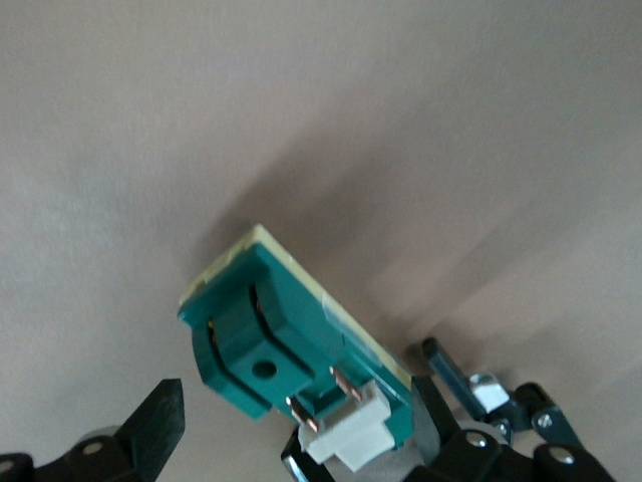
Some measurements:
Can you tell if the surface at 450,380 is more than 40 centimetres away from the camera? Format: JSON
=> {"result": false}
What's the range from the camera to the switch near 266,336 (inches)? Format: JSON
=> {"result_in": 5.2}
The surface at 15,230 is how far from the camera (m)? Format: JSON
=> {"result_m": 0.155}
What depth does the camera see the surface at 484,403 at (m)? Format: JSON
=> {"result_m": 0.175}
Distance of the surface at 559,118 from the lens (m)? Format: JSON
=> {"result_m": 0.156}
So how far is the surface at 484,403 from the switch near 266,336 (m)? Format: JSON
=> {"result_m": 0.110}
